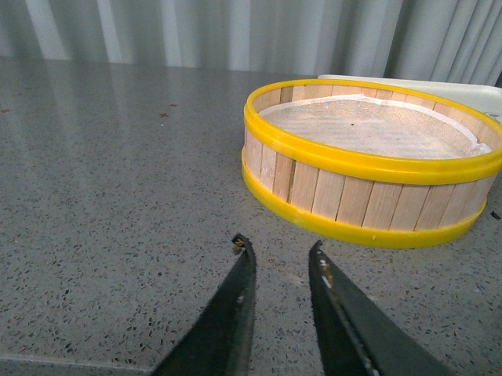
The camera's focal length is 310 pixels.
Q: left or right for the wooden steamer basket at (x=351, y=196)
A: right
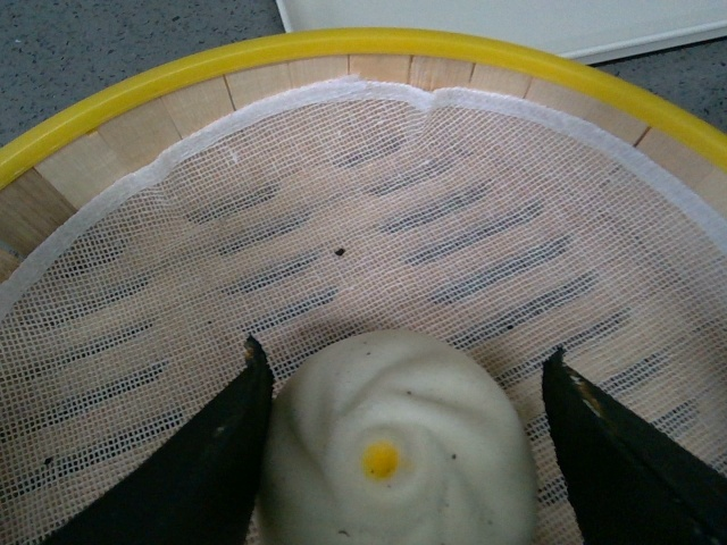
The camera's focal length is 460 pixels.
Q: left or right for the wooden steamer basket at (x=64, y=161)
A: left
